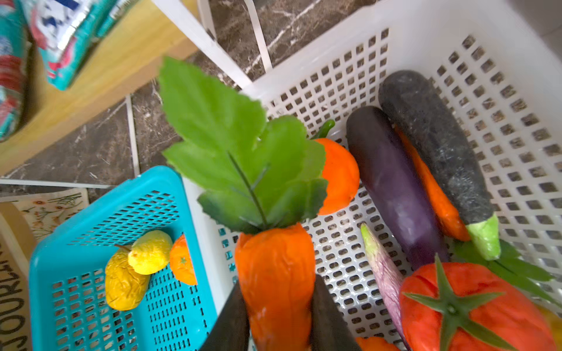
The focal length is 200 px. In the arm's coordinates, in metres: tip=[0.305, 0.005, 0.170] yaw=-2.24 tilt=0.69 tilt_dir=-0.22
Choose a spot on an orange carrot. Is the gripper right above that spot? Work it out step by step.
Orange carrot: pixel (275, 273)
Going straight down, the gripper lands at: (278, 286)
Error right in the image ≈ 0.008 m
Error up in the image ≈ 0.014 m
Image right, in the arm's axes = (cos(yaw), sin(yaw)) = (cos(-2.24), sin(-2.24)) = (-0.620, -0.784)
Image up, in the arm's axes = (-sin(yaw), cos(yaw)) = (0.784, -0.620)
Move = error right × image right + error up × image up = 0.008 × (-0.620, -0.784) + 0.014 × (0.784, -0.620) = (0.006, -0.015) m
Goal = tip + move = (0.305, 0.005) + (0.006, -0.015) = (0.311, -0.010) m
Length of the move = √(0.006² + (-0.015)²) = 0.016 m
Lined up (within 0.02 m)? 0.016 < 0.02, so yes
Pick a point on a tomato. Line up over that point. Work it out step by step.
Tomato: pixel (474, 310)
Going straight down, the gripper lands at: (278, 286)
Error right in the image ≈ 0.103 m
Error up in the image ≈ -0.023 m
Image right, in the arm's axes = (cos(yaw), sin(yaw)) = (cos(-2.24), sin(-2.24)) = (-0.620, -0.784)
Image up, in the arm's axes = (-sin(yaw), cos(yaw)) = (0.784, -0.620)
Move = error right × image right + error up × image up = 0.103 × (-0.620, -0.784) + (-0.023) × (0.784, -0.620) = (-0.082, -0.066) m
Goal = tip + move = (0.305, 0.005) + (-0.082, -0.066) = (0.223, -0.061) m
Length of the move = √((-0.082)² + (-0.066)²) = 0.105 m
Lined up already (within 0.02 m)? 0.105 ≥ 0.02, so no
